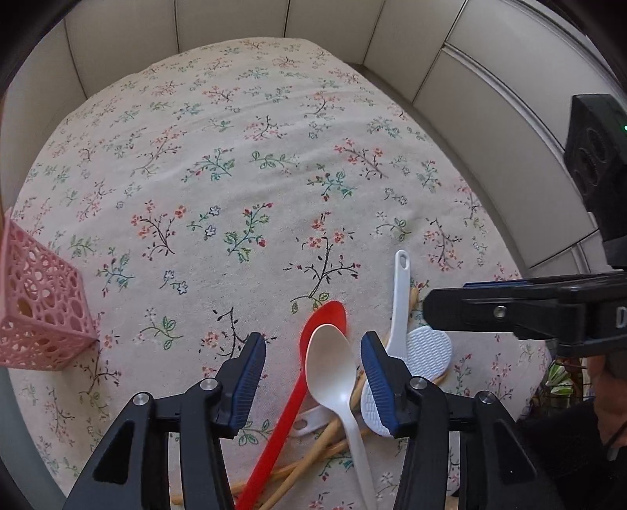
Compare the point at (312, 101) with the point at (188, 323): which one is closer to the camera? The point at (188, 323).
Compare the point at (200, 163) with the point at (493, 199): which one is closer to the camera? The point at (200, 163).
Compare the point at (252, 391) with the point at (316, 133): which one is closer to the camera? The point at (252, 391).
